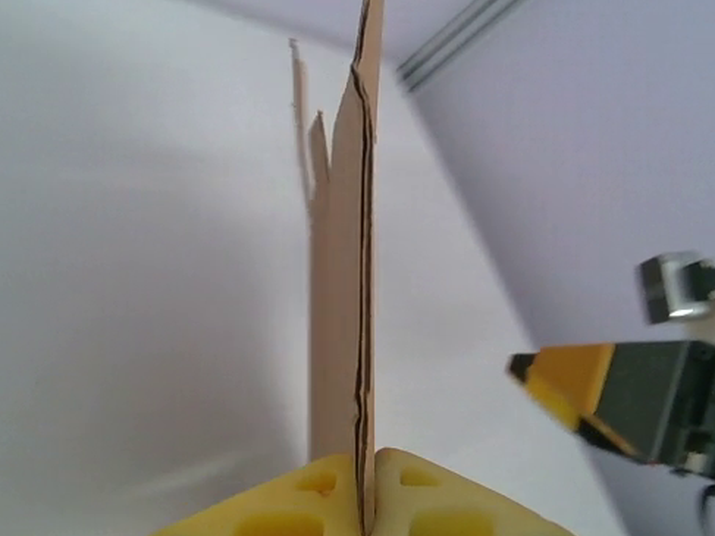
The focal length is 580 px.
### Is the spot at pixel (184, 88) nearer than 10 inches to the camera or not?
No.

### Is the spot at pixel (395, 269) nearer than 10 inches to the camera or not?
No.

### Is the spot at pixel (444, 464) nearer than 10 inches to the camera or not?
No.

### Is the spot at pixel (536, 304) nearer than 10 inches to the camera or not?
No.

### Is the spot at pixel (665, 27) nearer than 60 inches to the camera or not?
Yes.

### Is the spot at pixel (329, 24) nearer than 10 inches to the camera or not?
No.

